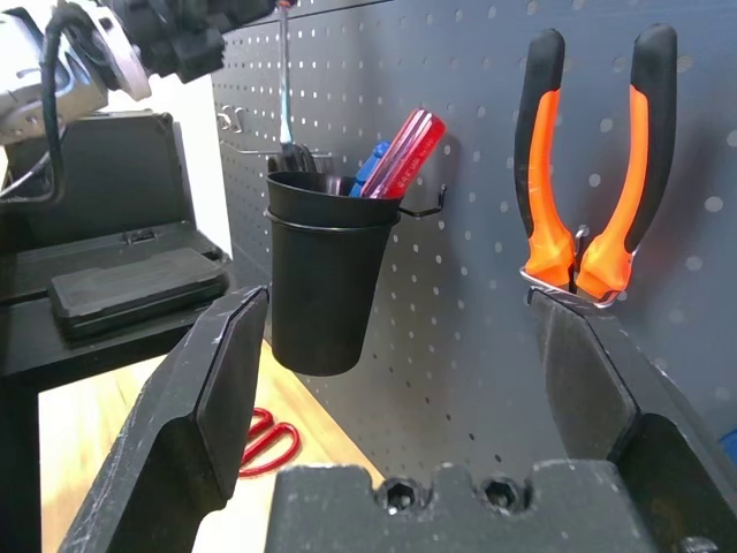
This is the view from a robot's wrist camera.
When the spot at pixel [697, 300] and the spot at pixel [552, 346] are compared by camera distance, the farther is the spot at pixel [697, 300].
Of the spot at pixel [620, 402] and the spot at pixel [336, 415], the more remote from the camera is the spot at pixel [336, 415].
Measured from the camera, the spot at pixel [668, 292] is 7.6 inches away.
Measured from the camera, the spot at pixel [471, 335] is 11.9 inches away.
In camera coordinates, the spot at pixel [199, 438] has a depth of 3.1 inches.
